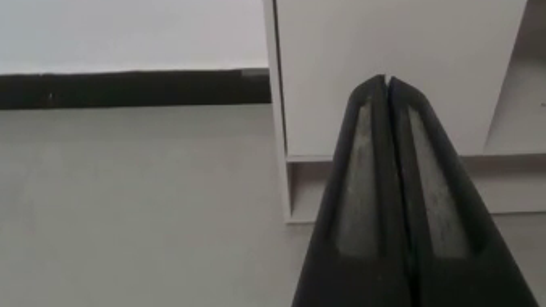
How far from the point at 488,186 is the point at 57,28? Use cm.
71.7 cm
How far away from the viewer does the point at 520,160 sit? Use cm.
81.2 cm
Which of the two, the point at 138,191 or the point at 280,84, is further from the camera?
The point at 138,191
Looking at this photo, what's the depth of the point at 289,196? Use cm.
71.5 cm
What depth would a depth sensor at the camera report for the point at 488,186? Use cm.
77.4 cm
